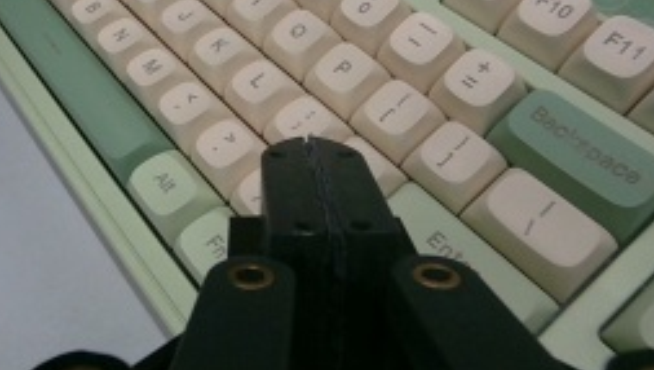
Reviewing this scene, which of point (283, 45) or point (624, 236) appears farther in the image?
point (283, 45)

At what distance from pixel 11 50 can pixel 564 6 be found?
6.66 inches

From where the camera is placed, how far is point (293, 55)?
156 mm

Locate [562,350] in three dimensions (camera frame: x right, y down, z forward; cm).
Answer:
(4.6, 3.2, 12.0)

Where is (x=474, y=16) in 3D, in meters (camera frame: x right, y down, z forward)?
(0.040, -0.046, 0.156)

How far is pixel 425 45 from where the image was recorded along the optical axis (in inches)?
5.82

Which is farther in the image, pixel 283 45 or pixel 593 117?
pixel 283 45

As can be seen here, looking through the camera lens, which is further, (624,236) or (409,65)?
(409,65)

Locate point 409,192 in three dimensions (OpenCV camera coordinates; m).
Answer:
(0.019, 0.002, 0.134)

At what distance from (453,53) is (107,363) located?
0.12 meters

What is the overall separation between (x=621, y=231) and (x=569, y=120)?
0.086 ft

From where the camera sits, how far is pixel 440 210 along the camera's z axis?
0.13 meters

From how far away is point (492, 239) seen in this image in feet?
0.42

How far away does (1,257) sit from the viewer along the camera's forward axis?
16.6 cm

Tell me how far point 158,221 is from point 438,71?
80mm

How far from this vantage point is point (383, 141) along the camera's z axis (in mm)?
142

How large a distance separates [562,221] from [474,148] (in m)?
0.02

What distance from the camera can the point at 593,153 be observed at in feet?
0.42

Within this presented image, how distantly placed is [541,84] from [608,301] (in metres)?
0.05

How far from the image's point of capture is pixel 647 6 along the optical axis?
15.2cm

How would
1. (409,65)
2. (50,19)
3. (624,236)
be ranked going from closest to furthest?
(624,236) < (409,65) < (50,19)

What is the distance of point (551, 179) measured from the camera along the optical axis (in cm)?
13.1

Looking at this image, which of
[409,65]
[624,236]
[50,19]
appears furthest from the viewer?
[50,19]
